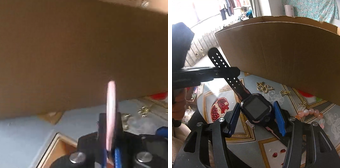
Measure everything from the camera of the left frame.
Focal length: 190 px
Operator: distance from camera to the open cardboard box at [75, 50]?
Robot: about 10.9 cm
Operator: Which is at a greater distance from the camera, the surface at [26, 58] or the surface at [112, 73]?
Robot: the surface at [112, 73]
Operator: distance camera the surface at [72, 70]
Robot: about 12.5 cm
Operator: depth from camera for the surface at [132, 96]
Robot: about 20.7 cm
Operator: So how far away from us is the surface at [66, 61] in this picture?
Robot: about 11.6 cm
